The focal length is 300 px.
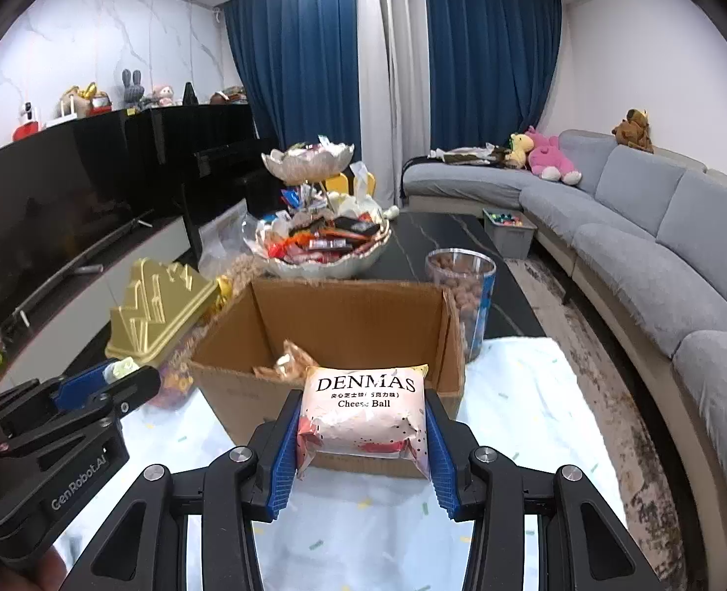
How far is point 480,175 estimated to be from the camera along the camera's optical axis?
1719mm

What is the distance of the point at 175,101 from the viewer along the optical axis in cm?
148.3

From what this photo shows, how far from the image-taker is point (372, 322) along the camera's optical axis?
1.150ft

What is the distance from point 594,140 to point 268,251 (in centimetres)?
239.0

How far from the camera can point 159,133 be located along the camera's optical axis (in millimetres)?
1326

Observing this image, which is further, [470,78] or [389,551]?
[470,78]

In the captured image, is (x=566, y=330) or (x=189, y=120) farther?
(x=189, y=120)

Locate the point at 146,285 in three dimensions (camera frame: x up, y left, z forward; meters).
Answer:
(0.019, 0.302, 0.345)

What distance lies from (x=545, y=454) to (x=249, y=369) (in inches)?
14.76

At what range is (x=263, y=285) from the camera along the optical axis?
348 mm

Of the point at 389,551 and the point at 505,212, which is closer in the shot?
the point at 389,551

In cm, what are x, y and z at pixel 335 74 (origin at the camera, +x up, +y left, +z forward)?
(186.0, 23.3, 205.1)

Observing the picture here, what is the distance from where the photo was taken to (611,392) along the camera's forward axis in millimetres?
750

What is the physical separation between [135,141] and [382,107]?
6.108ft

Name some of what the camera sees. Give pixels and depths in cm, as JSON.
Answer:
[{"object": "brownish snack bag", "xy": [290, 360], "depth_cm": 36.2}]

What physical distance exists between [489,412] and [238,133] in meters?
2.778

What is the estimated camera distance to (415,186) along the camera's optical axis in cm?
180.5

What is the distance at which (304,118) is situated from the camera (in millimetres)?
2272
